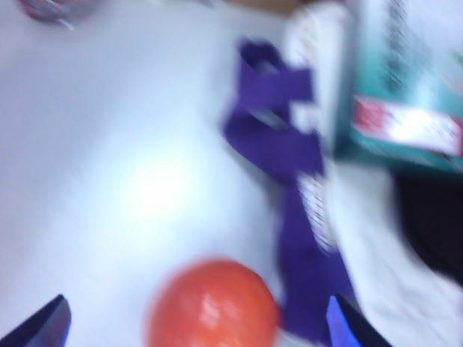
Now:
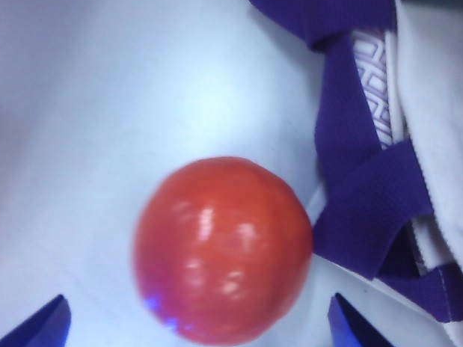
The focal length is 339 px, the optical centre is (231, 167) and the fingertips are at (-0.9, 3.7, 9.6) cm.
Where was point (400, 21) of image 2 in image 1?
[331, 172]
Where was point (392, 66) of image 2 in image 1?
[328, 201]
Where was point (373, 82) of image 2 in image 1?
[316, 209]
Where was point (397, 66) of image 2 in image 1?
[331, 201]
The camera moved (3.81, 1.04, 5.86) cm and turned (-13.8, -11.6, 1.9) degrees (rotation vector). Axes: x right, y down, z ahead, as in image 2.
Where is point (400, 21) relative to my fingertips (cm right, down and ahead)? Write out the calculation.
Match in image 1: (331, 172)
Lens distortion: small
With the camera's turn undone = (331, 172) rotated by (13.8, 11.6, -1.9) degrees = (415, 80)
Parallax in y = 80 − 21 = 59 px
Pixels from centre = 80 − 167 = -87 px
Depth = (focal length × move down − pixels from centre × move ahead) / parallax = (339 × 1.04 − (-87) × 5.86) / 59 = (352.56 − (-509.82)) / 59 = 862.38 / 59 = 14.6 cm
Right of the camera = (x − centre x) × depth / focal length = (400 − 231) × 14.6 / 339 = 7.3 cm
Down from the camera = (y − centre y) × depth / focal length = (21 − 167) × 14.6 / 339 = -6.3 cm
Offset = (right, down, depth) − fingertips = (7.3, -6.3, 14.6) − (-0.9, 3.7, 9.6) = (8.2, -10.0, 5.0) cm
Would closing now pinch that exact spot? no
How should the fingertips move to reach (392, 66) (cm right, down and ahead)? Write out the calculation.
Match in image 1: (328, 201)
Lens distortion: small
With the camera's turn undone = (328, 201) rotated by (13.8, 11.6, -1.9) degrees = (409, 113)
Parallax in y = 113 − 66 = 47 px
Pixels from centre = 113 − 167 = -54 px
Depth = (focal length × move down − pixels from centre × move ahead) / parallax = (339 × 1.04 − (-54) × 5.86) / 47 = (352.56 − (-316.44)) / 47 = 669 / 47 = 14.2 cm
Right of the camera = (x − centre x) × depth / focal length = (392 − 231) × 14.2 / 339 = 6.7 cm
Down from the camera = (y − centre y) × depth / focal length = (66 − 167) × 14.2 / 339 = -4.2 cm
Offset = (right, down, depth) − fingertips = (6.7, -4.2, 14.2) − (-0.9, 3.7, 9.6) = (7.6, -7.9, 4.6) cm
Would closing now pinch that exact spot? no
